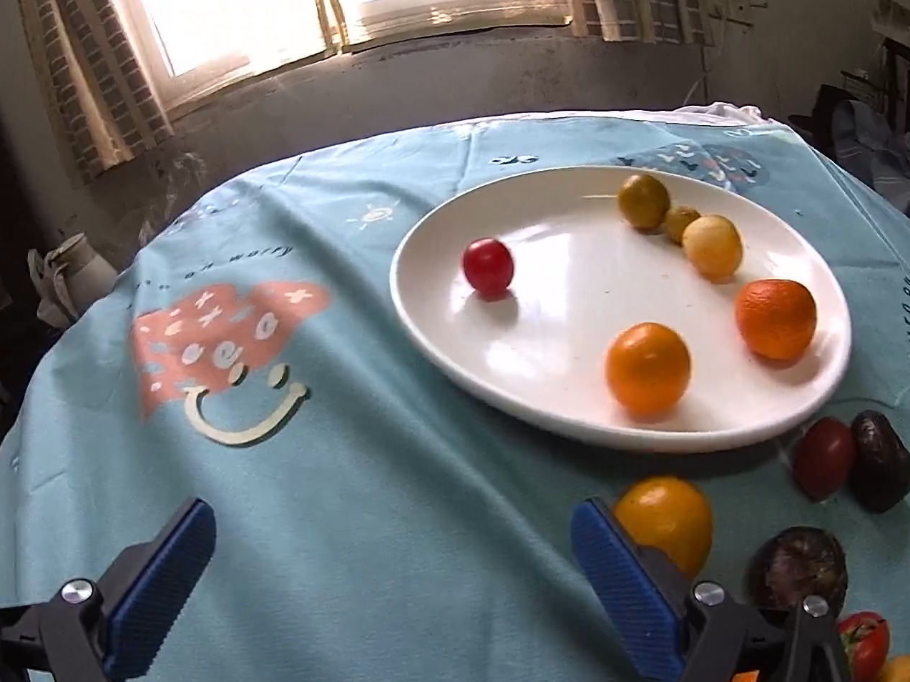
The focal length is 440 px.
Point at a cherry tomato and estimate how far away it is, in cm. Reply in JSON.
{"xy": [488, 262], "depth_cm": 22.1}
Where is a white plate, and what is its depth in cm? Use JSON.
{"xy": [527, 352], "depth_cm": 20.0}
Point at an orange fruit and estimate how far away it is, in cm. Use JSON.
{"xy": [647, 362], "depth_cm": 14.0}
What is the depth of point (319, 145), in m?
0.976
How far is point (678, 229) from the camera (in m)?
0.222
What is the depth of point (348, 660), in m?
0.123
